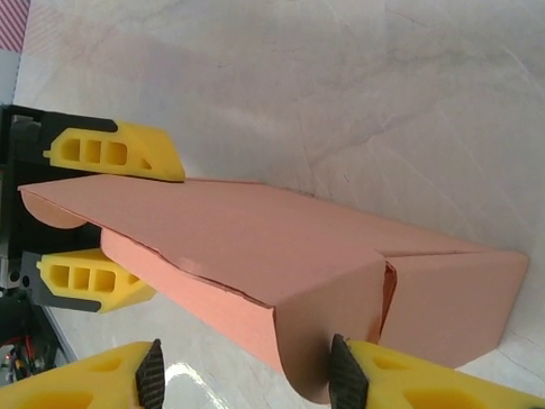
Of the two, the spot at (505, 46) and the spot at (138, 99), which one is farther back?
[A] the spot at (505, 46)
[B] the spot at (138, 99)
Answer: [B]
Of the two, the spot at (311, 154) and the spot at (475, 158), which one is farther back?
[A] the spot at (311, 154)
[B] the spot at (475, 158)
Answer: [A]
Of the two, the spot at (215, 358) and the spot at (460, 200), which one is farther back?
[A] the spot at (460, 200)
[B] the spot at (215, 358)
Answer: [B]
